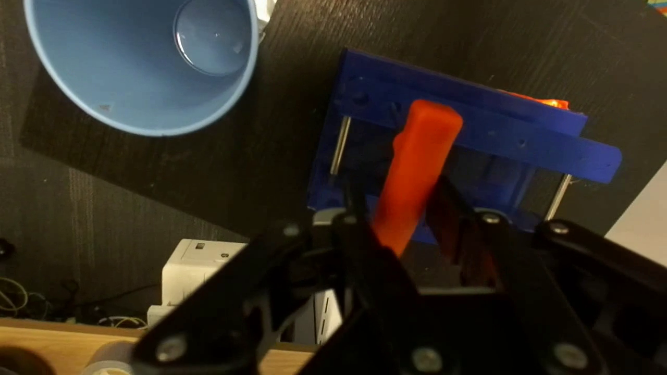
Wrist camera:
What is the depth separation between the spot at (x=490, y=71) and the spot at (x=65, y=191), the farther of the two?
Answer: around 97.2 cm
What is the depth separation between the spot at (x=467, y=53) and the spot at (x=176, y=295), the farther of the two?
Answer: around 93.5 cm
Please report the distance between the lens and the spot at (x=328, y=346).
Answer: around 7.9 cm
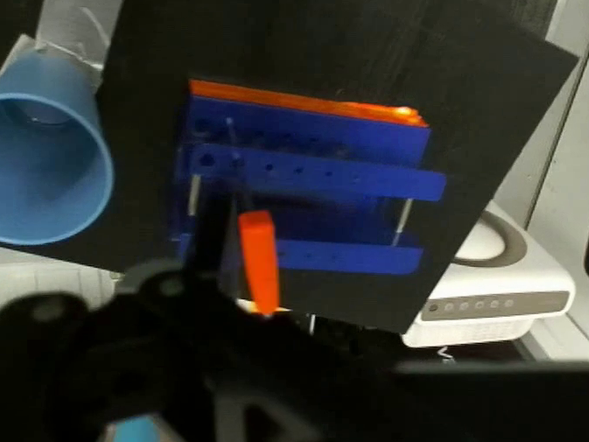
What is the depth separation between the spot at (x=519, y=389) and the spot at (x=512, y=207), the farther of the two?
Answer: around 153.9 cm
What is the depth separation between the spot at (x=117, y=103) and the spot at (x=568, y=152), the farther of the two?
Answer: around 99.8 cm
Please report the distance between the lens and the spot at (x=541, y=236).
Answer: around 157.5 cm
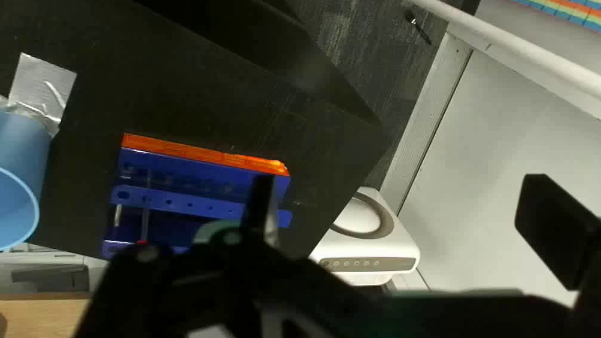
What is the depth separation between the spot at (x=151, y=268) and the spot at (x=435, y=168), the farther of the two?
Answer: around 138.4 cm
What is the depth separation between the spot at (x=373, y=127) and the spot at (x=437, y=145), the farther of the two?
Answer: around 95.1 cm
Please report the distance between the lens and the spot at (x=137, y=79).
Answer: around 44.6 cm
